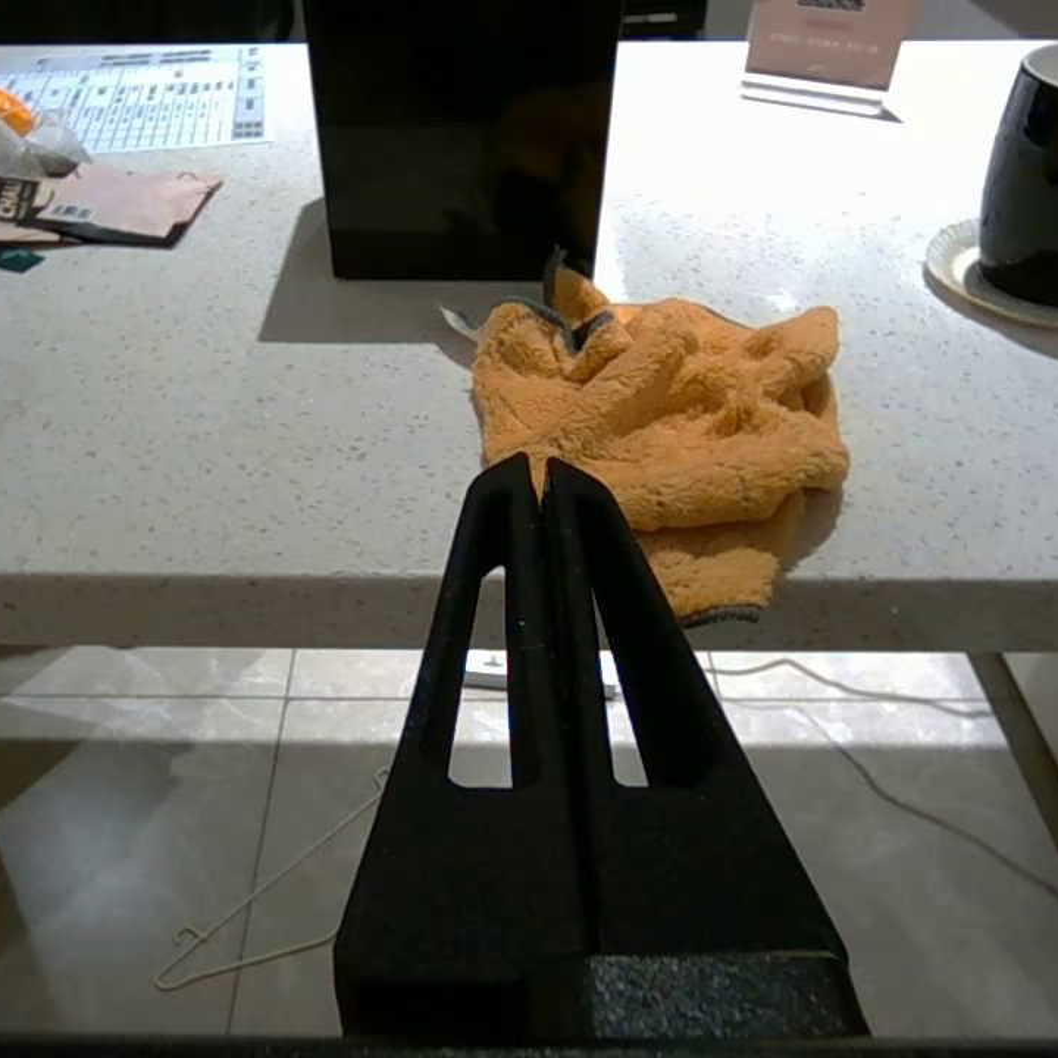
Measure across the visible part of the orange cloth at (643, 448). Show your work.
Physical size ≈ 13.7 cm
Opposite edges: (480, 424), (844, 479)
Size in pixels = √((844 - 480)² + (479 - 424)²) = 368 px
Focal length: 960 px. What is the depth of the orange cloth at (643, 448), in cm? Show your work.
Distance = focal length · physical size / size in pixels = 960 · 13.7 / 368 = 35.7 cm
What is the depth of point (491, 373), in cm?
40.8
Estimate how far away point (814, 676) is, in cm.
141.4
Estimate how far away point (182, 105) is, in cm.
67.9
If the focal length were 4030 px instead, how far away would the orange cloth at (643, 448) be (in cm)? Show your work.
Distance = focal length · physical size / size in pixels = 4030 · 13.7 / 368 = 150.0 cm
